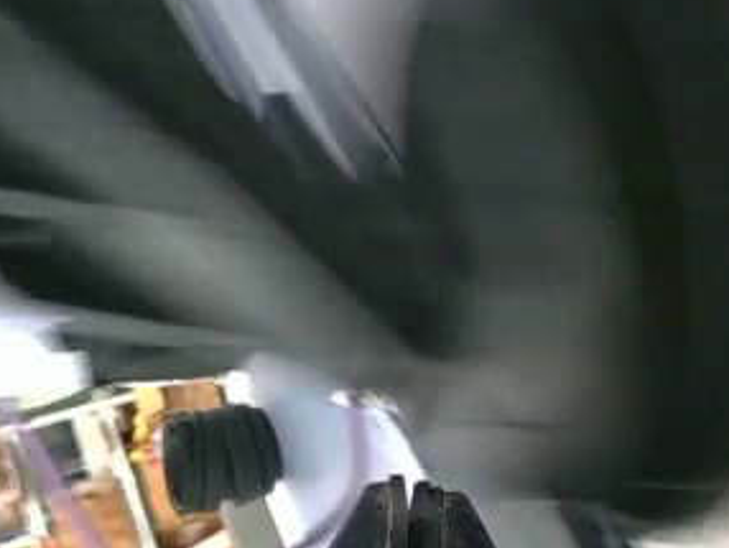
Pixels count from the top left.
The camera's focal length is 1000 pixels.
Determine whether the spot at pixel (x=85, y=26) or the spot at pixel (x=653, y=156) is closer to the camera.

The spot at pixel (x=653, y=156)

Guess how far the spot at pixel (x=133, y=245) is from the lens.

Approx. 15.2 cm

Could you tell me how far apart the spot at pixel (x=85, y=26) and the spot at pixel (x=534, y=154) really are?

Approx. 5.9 cm

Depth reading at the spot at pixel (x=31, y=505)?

Approx. 412.0 cm

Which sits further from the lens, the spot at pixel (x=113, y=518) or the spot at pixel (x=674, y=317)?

The spot at pixel (x=113, y=518)

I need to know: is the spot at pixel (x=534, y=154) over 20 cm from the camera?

No

